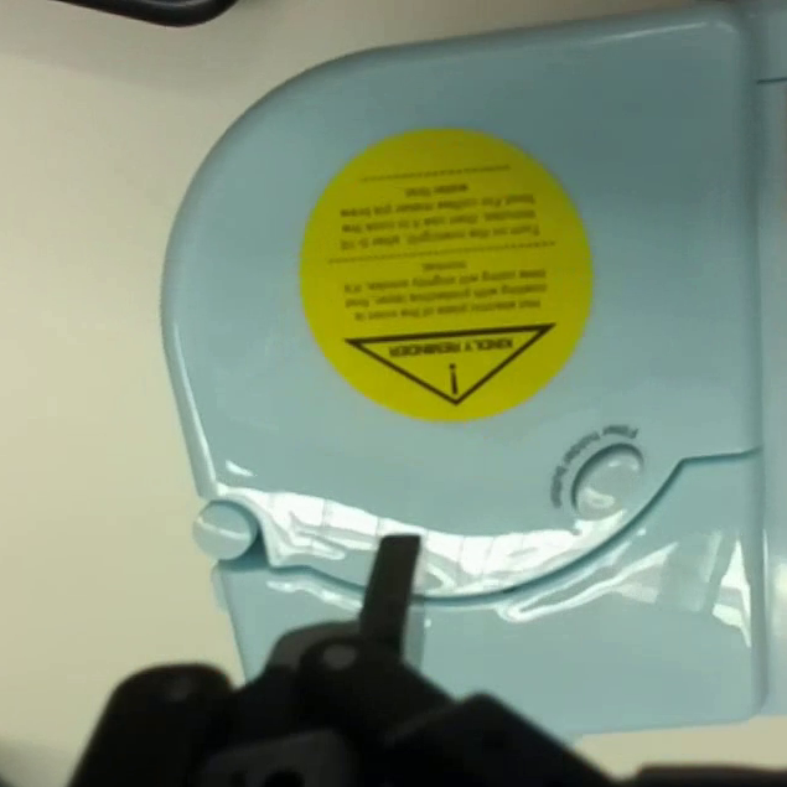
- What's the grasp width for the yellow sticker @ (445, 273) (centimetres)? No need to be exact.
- 6 cm
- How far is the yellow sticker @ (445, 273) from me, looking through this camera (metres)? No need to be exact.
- 0.20 m
